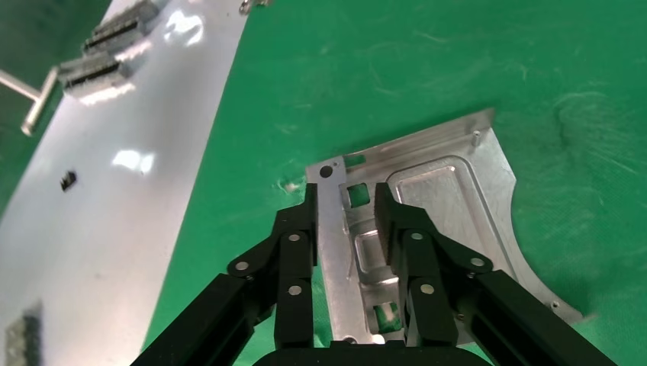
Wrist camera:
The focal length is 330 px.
### In this picture, how far from the camera is the spot at [629, 162]?
6.8 inches

### In this picture, how far from the camera is the spot at [381, 181]?
8.1 inches

### In this picture, how far from the camera is the spot at [481, 29]?
9.1 inches

### In this picture, how far from the camera is the spot at [236, 139]?
10.4 inches

### In this picture, how far from the camera is the spot at [348, 310]?
7.0 inches

